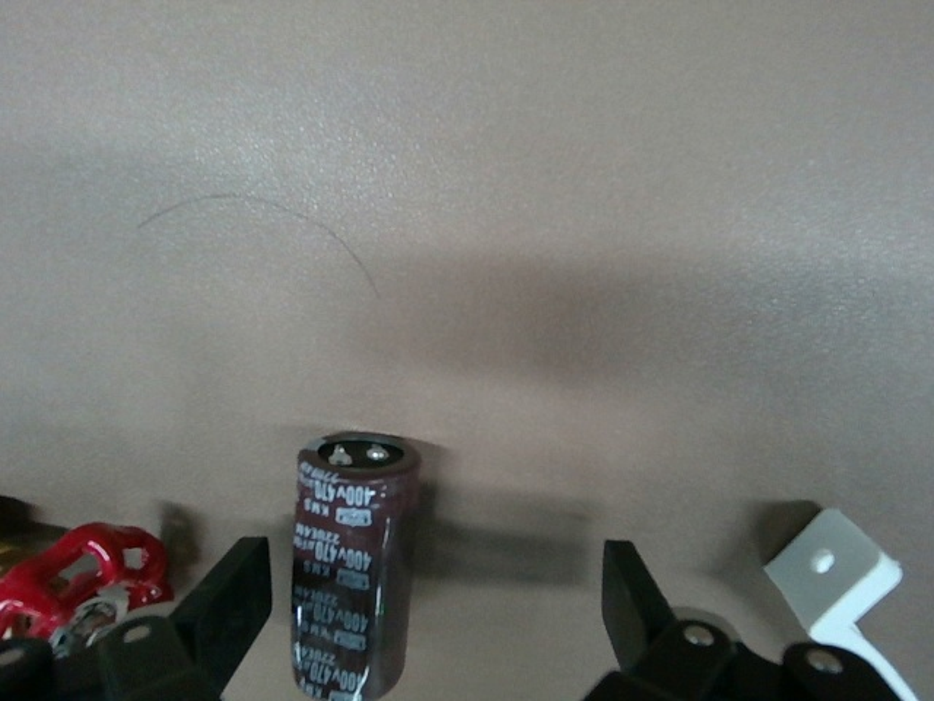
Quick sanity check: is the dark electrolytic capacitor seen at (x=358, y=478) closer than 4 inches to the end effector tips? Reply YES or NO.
YES

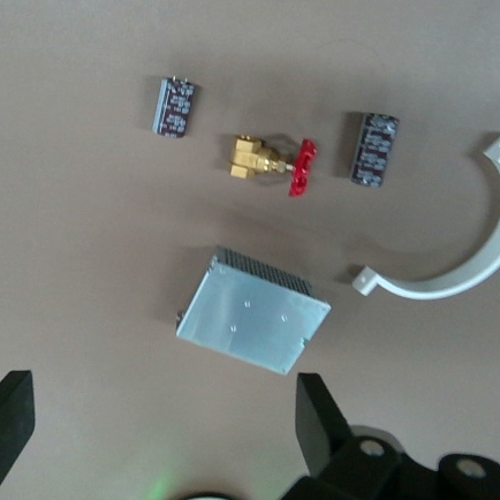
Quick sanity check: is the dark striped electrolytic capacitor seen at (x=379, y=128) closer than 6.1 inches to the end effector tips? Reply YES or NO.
NO

